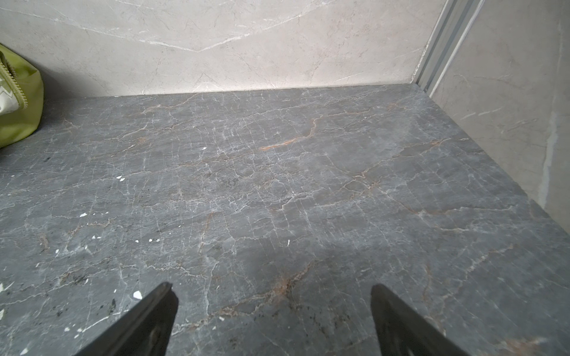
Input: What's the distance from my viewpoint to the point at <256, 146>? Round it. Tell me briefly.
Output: It's about 28 centimetres away.
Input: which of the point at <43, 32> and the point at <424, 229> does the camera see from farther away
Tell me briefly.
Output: The point at <43, 32>, I'd say.
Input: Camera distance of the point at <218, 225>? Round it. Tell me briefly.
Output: Maybe 20 centimetres.
